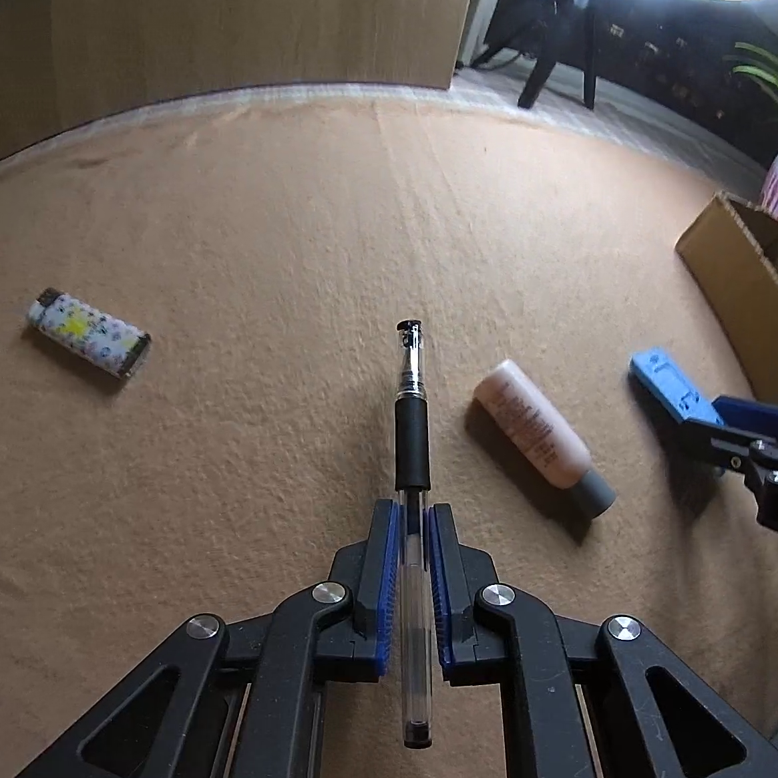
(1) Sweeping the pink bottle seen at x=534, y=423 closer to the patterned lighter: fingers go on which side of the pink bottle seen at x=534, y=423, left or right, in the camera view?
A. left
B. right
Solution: B. right
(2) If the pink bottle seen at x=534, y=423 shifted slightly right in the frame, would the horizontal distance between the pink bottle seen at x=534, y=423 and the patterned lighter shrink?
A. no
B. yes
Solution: A. no
